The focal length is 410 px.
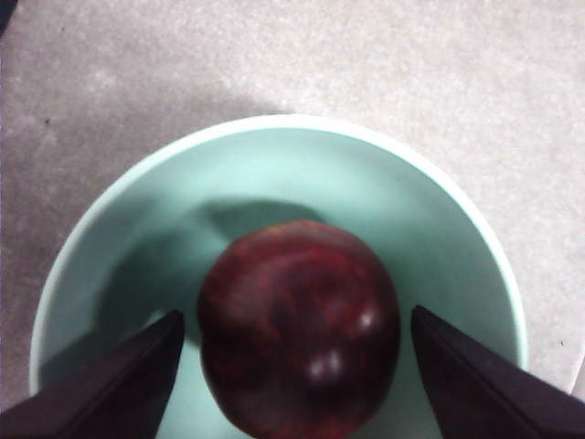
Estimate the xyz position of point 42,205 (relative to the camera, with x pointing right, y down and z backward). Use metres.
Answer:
(-0.093, -0.005, -0.151)

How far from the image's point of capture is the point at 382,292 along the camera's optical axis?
108 mm

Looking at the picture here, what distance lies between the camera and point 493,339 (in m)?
0.114

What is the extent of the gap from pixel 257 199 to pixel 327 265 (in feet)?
0.153

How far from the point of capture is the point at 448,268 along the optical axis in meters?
0.123

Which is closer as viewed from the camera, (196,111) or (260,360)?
(260,360)

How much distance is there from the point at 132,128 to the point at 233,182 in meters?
0.053

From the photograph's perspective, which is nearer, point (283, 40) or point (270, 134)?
point (270, 134)

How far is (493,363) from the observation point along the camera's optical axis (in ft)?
0.287

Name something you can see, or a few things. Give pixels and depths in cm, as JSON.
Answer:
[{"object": "plum", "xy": [301, 327], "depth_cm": 9.6}, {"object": "teal bowl", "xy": [120, 210], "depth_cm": 10.5}]

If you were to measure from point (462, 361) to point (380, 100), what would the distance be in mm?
107

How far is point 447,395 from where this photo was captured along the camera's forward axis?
99 mm

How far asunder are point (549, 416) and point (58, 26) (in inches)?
7.37

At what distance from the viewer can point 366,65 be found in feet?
0.538

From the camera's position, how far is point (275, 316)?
3.83 inches

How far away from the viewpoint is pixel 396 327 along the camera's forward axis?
10.9cm

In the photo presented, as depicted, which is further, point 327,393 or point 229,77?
point 229,77

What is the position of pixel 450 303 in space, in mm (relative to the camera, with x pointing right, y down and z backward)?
(45, 25, -125)
